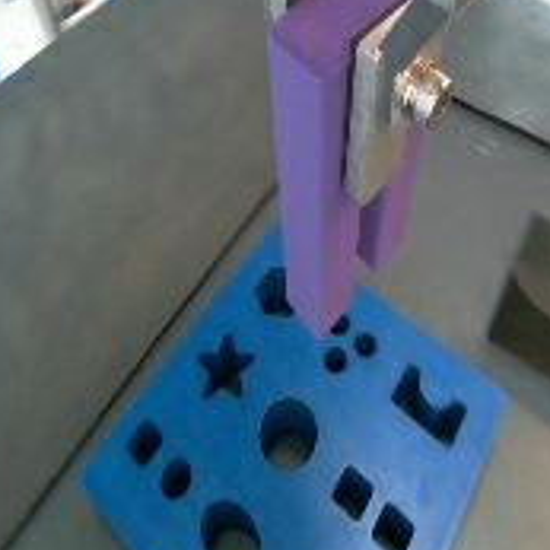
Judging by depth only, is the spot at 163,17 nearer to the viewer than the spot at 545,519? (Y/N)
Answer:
N.
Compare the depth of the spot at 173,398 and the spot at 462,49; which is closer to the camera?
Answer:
spot at 173,398
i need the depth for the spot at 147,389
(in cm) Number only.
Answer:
39.6
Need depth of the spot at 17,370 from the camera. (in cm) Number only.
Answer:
40.1
